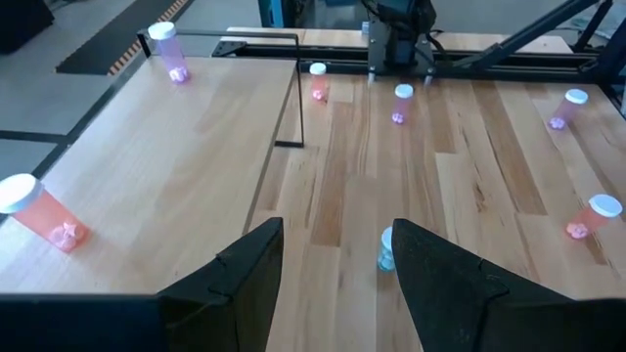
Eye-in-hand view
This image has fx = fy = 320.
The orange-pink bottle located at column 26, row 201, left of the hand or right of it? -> Left, that's it.
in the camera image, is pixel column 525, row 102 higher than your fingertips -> Yep.
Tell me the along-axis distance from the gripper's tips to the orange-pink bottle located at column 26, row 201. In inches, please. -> The orange-pink bottle located at column 26, row 201 is 3.2 inches ahead.
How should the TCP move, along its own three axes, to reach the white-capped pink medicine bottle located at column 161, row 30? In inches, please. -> Go 6.8 inches left, 3.5 inches up and 10.5 inches forward.
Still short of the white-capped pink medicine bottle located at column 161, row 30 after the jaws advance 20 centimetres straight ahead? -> yep
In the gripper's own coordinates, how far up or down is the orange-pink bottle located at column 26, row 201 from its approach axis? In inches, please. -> For the arm to point straight at the orange-pink bottle located at column 26, row 201, its up/down shift in the end effector's frame is 1.0 inches down.
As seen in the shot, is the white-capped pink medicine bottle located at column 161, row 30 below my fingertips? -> Nope.
